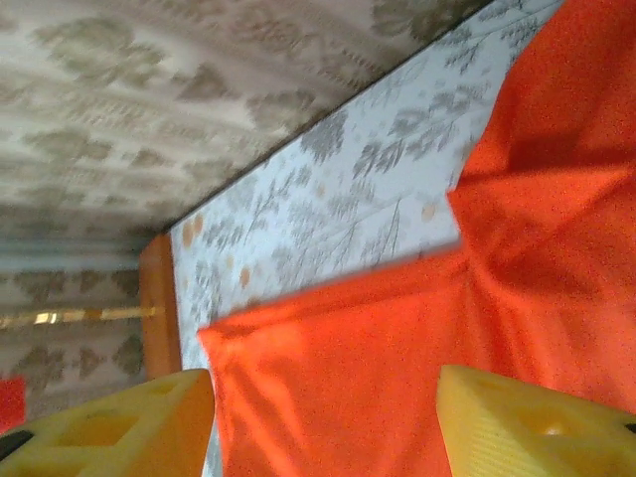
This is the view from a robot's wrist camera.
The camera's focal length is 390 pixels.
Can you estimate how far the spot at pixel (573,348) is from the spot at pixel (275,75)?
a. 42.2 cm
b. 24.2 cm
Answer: b
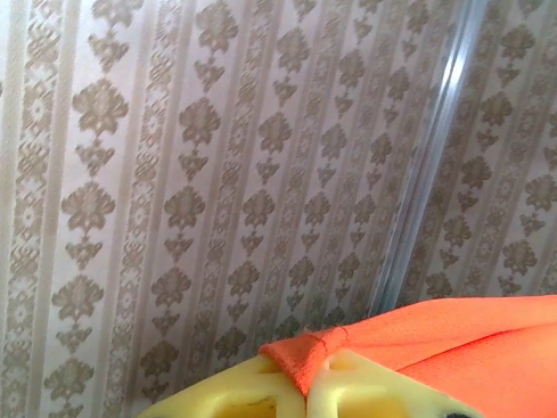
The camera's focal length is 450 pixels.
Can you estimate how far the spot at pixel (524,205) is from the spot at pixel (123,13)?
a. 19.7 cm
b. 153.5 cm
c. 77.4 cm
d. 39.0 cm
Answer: c
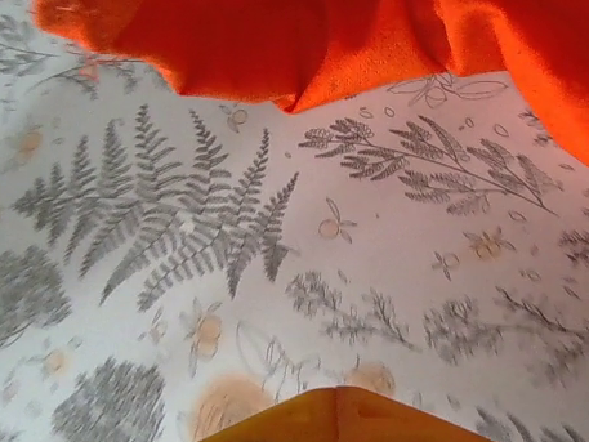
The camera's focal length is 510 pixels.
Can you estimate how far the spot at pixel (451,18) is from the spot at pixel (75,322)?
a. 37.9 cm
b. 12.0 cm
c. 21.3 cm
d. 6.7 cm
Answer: c
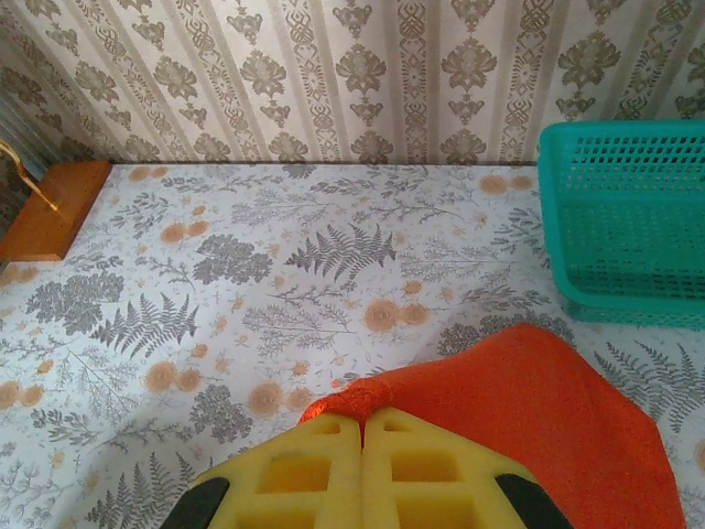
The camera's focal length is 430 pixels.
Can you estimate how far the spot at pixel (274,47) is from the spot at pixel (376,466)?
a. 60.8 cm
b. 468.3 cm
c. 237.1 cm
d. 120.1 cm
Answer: a
